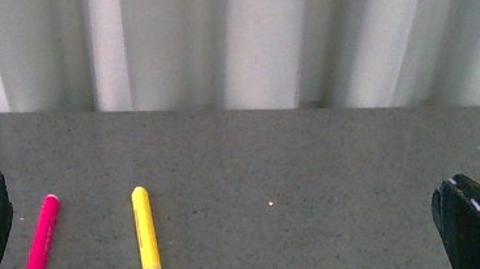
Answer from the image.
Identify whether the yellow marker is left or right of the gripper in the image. left
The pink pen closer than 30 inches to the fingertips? yes
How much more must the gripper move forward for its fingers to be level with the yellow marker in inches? 9.2 inches
